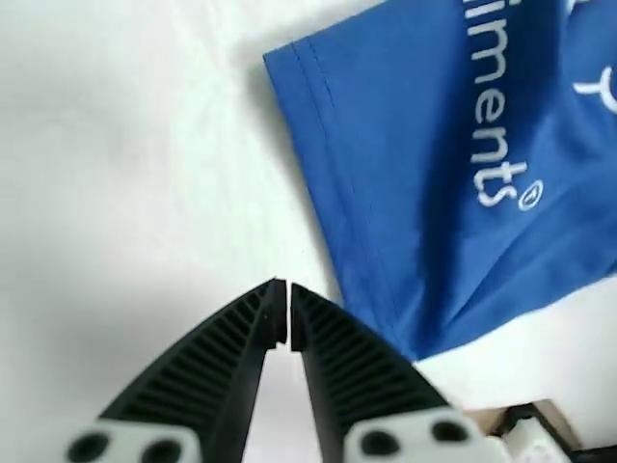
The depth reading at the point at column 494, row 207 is 190 millimetres.
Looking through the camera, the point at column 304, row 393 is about 245 millimetres away.
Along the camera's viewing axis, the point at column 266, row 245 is 205 millimetres out.
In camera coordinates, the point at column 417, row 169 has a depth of 191 millimetres.
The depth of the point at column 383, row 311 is 218 millimetres.
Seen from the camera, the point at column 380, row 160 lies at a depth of 189 millimetres.
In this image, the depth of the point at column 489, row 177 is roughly 186 millimetres.
